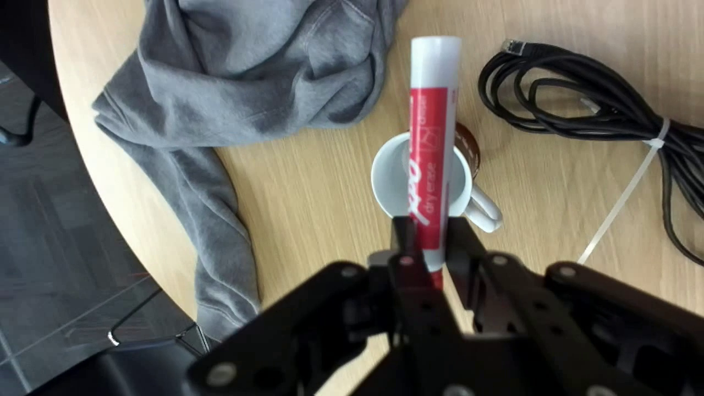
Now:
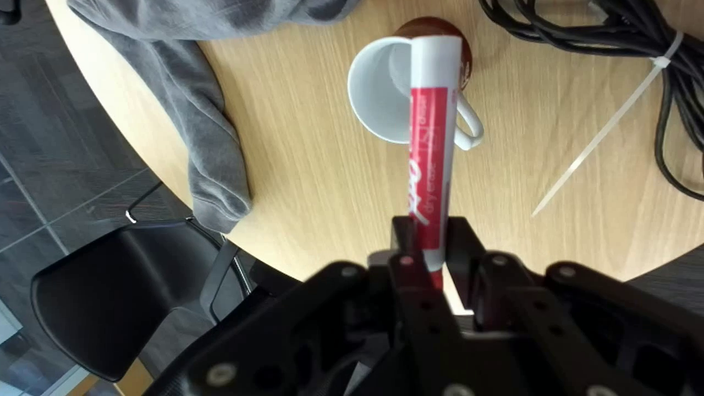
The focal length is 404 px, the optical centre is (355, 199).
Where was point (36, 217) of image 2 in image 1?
[1, 349]
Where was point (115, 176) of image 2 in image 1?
[96, 296]
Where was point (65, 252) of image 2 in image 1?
[27, 388]
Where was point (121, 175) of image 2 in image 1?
[103, 295]
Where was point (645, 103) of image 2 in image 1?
[646, 182]
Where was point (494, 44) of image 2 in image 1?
[499, 137]
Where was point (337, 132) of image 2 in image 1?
[351, 227]
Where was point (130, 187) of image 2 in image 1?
[111, 307]
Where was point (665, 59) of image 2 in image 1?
[659, 140]
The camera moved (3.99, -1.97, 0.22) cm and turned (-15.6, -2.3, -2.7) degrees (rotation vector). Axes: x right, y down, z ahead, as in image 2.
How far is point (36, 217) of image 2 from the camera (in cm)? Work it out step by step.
In image 1: (1, 349)
Lens distortion: small
With the camera's turn undone = (1, 349) rotated by (15.6, 2.3, 2.7) degrees = (43, 215)
Parallax in x = 43 - 36 = 7 px, too small to triangulate
Estimated depth ≈ 282.9 cm
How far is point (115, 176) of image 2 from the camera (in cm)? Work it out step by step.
In image 1: (96, 296)
Lens distortion: small
With the camera's turn undone = (96, 296) rotated by (15.6, 2.3, 2.7) degrees = (122, 172)
Parallax in x = 122 - 115 = 7 px, too small to triangulate
Estimated depth ≈ 215.1 cm
